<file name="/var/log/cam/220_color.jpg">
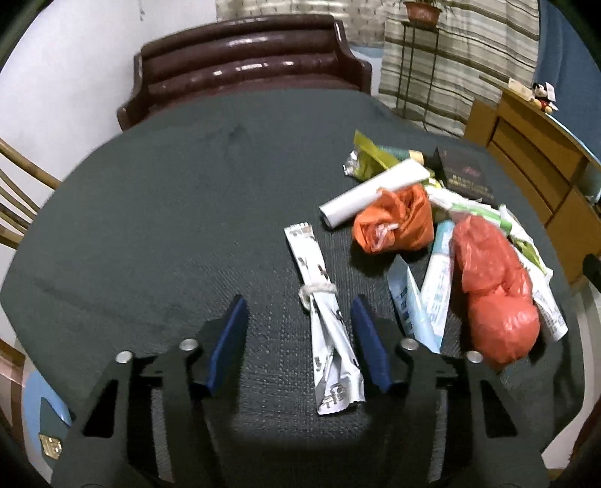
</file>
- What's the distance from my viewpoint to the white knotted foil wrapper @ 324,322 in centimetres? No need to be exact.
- 11 centimeters
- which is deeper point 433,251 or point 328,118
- point 328,118
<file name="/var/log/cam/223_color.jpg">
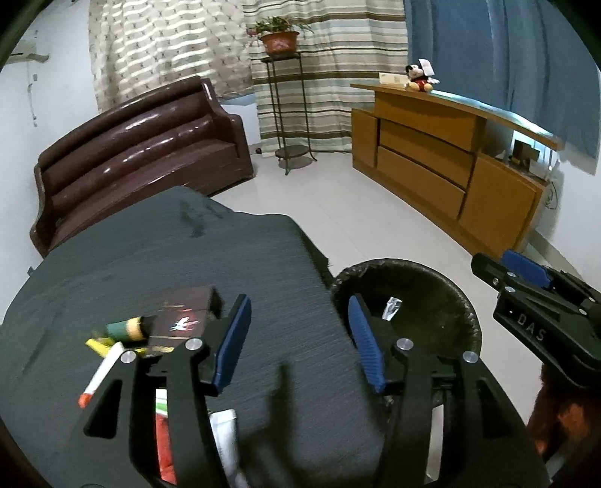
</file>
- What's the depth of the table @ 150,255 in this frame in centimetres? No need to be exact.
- 26 centimeters
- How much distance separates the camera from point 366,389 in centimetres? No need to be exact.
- 13 centimeters
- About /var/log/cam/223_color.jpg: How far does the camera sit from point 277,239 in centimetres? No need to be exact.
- 26 centimeters
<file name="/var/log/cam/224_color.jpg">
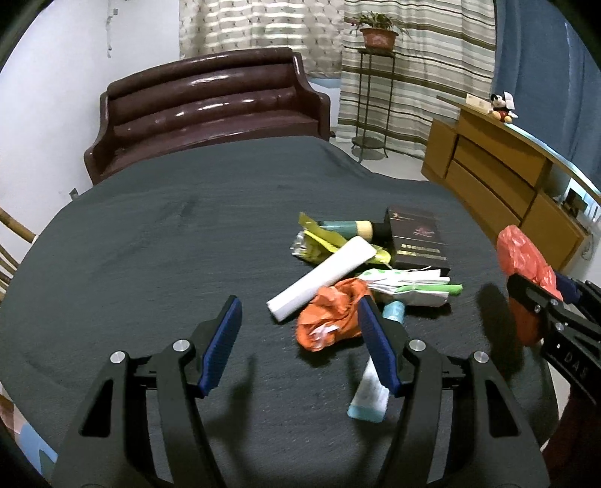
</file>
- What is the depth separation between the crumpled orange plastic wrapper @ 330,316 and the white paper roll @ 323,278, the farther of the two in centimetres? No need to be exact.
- 3 centimeters
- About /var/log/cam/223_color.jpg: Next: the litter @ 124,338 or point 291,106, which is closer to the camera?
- the litter @ 124,338
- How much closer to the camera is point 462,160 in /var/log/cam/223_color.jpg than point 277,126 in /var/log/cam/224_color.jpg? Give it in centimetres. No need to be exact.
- 69 centimeters
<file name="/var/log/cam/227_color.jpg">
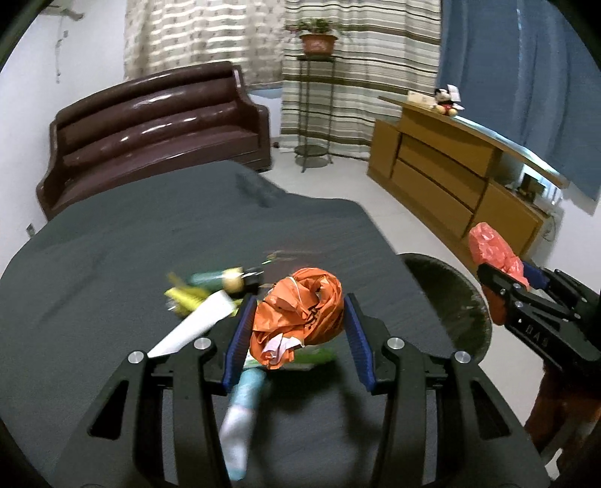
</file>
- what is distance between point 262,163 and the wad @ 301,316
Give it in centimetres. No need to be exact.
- 176 centimeters
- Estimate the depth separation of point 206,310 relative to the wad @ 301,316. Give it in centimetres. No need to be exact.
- 6 centimeters
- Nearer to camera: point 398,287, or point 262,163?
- point 398,287
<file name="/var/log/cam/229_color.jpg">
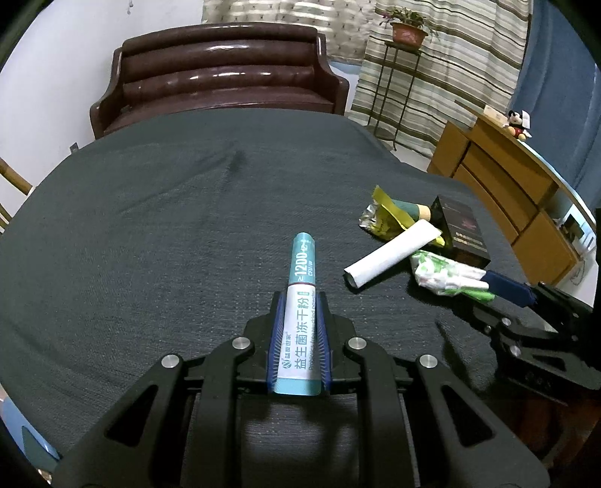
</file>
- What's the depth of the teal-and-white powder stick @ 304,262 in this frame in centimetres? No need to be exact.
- 13 centimeters
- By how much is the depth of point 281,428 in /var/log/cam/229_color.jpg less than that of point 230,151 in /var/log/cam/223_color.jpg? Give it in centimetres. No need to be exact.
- 142 centimeters
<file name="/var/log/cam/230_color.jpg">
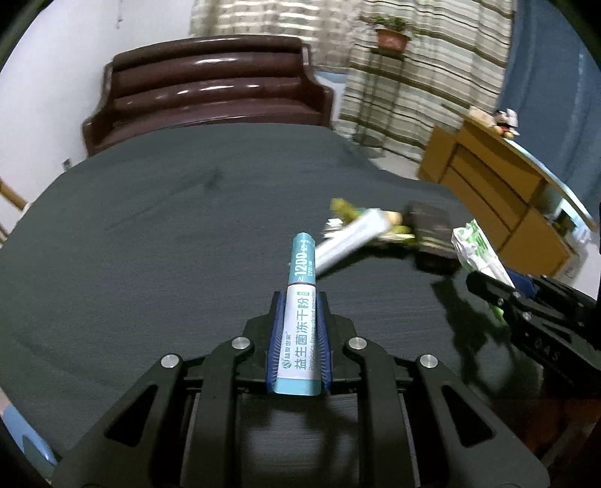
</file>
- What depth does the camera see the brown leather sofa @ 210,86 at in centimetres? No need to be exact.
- 145 centimeters
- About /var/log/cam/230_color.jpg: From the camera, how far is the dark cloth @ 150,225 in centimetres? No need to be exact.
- 21 centimeters
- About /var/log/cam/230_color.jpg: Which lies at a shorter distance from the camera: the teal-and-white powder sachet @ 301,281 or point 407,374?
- point 407,374
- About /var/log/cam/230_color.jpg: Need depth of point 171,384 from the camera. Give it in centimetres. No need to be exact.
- 5 centimeters
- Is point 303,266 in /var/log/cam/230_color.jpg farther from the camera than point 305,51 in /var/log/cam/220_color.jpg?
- no
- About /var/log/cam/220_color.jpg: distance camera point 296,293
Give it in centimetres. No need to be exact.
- 13 centimeters
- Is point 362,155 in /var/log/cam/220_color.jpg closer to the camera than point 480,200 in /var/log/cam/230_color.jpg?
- yes
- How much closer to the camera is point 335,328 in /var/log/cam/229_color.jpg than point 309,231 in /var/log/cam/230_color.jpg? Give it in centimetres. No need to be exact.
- 14 centimeters
